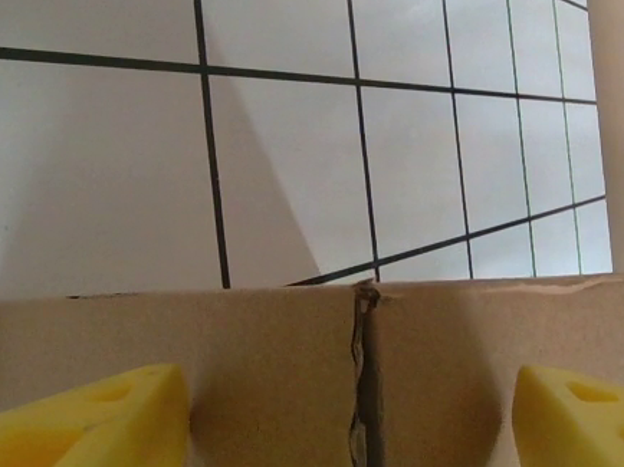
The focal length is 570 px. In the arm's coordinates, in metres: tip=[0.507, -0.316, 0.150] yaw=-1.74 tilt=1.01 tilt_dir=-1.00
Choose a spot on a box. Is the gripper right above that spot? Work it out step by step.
Box: pixel (352, 403)
Going straight down, the gripper lands at: (348, 389)
Offset right in the picture: about -0.013 m
Offset up in the picture: about 0.002 m
Picture right, in the arm's axes = (cos(yaw), sin(yaw)) = (cos(-1.74), sin(-1.74)) = (-0.168, -0.986)
Picture up, in the arm's axes = (-sin(yaw), cos(yaw)) = (0.986, -0.168)
Move = offset right * picture right + offset up * picture up = -0.013 * (-0.168, -0.986) + 0.002 * (0.986, -0.168) = (0.004, 0.012) m
New position = tip + move = (0.507, -0.316) + (0.004, 0.012) = (0.511, -0.304) m
Distance to move = sqrt(0.004^2 + 0.012^2) = 0.013 m
Lined up (within 0.02 m)? 0.013 < 0.02, so yes
